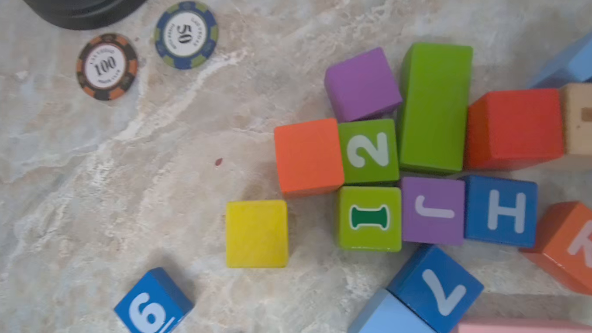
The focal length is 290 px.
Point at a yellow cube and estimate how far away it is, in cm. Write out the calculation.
Location: (255, 220)
Opposite edges: (225, 233), (287, 233)
Apparent span = 287 - 225 = 62 px
True span: about 3.0 cm
Depth = focal length * true span / apparent span = 290 * 3.0 / 62 = 14.0 cm
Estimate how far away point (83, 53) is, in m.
0.19
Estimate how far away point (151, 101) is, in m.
0.19
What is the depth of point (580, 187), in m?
0.15
